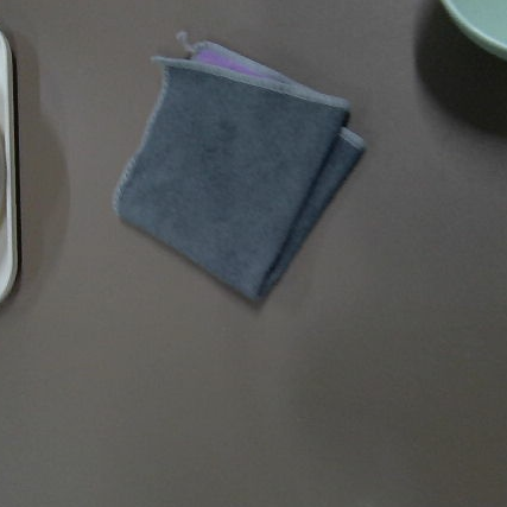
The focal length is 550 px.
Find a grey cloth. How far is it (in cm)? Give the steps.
Pixel: (245, 156)
Endpoints: (171, 244), (278, 73)
Apparent size = √((278 − 171)² + (244 − 73)²) = 202 px
Real size ≈ 12.6 cm
Depth = focal length × real size ÷ apparent size = 550 × 12.6 ÷ 202 = 34.3 cm
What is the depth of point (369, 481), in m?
0.319
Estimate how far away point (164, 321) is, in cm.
37.1
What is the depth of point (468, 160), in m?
0.304
